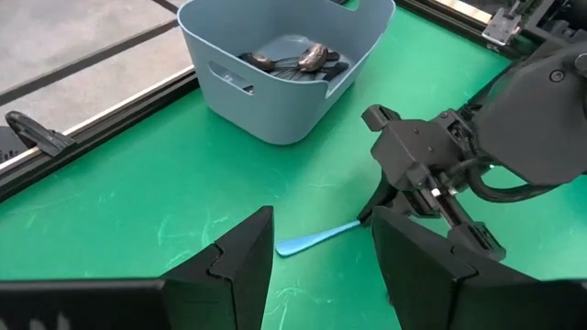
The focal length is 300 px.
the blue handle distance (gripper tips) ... 8in.
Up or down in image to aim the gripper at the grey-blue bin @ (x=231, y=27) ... Up.
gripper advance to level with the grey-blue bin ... 14in.
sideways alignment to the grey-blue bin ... Left: 4in.
